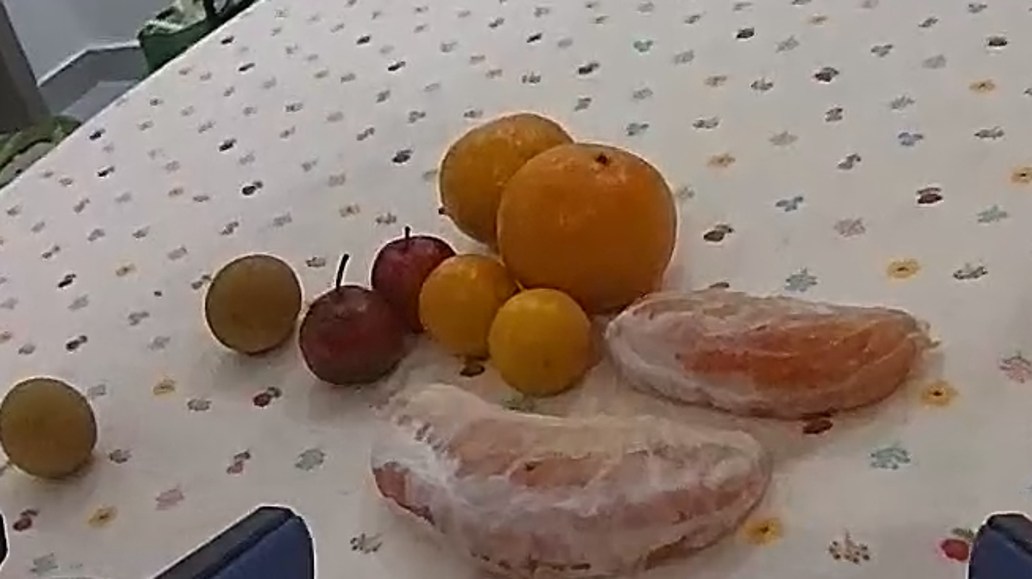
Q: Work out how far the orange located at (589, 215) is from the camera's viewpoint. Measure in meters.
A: About 0.28 meters.
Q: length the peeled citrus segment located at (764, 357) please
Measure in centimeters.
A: About 7 centimeters.
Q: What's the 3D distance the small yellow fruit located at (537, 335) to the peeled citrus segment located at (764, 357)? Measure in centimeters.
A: About 5 centimeters.
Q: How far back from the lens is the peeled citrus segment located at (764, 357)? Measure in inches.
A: About 10 inches.
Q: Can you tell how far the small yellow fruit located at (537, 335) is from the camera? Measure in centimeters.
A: About 26 centimeters.
